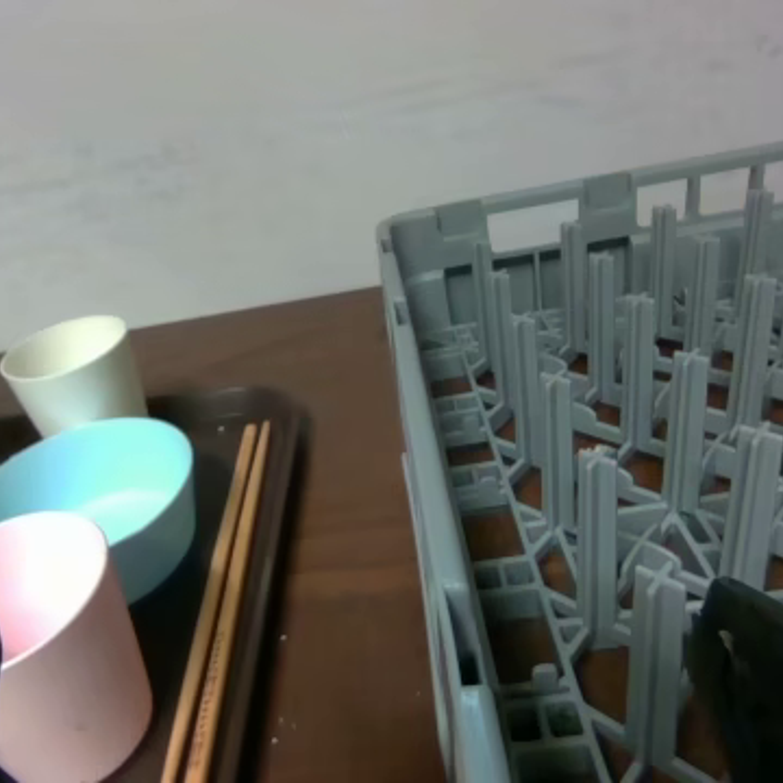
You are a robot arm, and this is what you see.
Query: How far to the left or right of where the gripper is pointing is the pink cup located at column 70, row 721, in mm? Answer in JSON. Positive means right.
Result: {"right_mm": -86}
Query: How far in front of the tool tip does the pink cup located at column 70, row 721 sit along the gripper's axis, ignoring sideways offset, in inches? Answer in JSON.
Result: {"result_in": 3.6}
